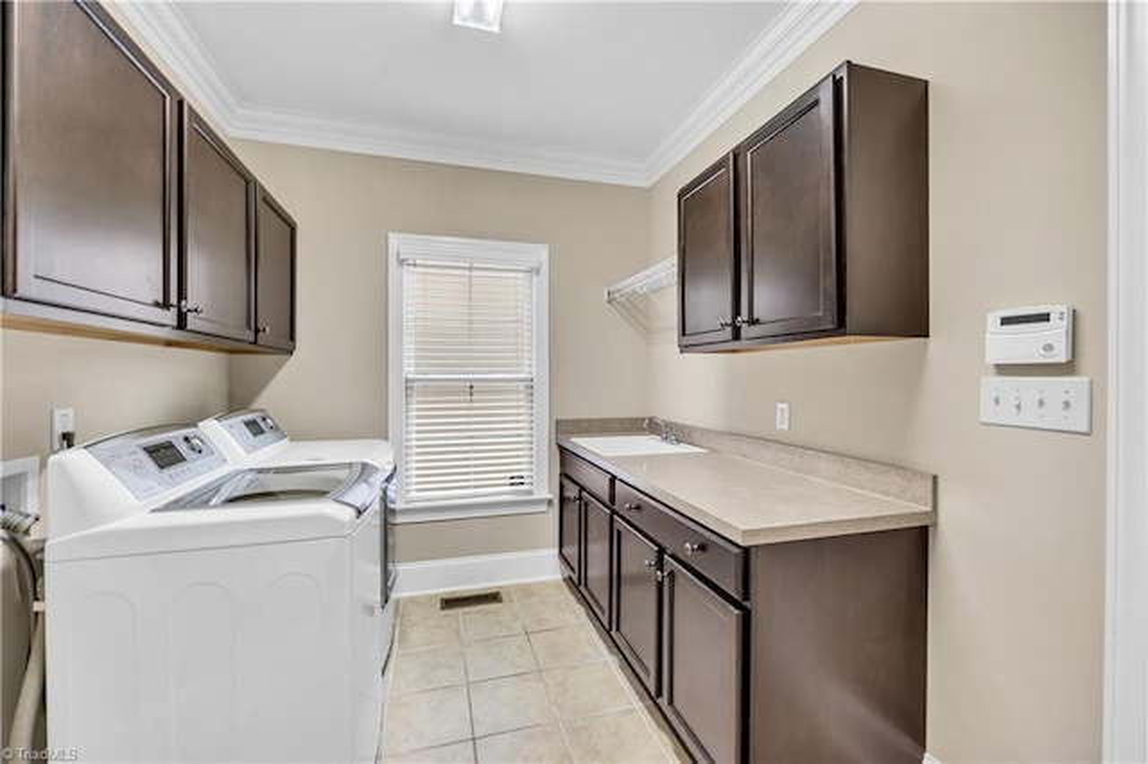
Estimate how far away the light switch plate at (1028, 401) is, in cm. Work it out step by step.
Edge pixels: (979, 404), (1092, 406)
Physical size ~ 28.1 cm
Size in the image = sqrt((1092 - 979)**2 + (406 - 404)**2) = 113 px
Focal length ~ 500 px
Distance from the camera = focal length * physical size / size in the image = 500 * 28.1 / 113 = 124.3 cm
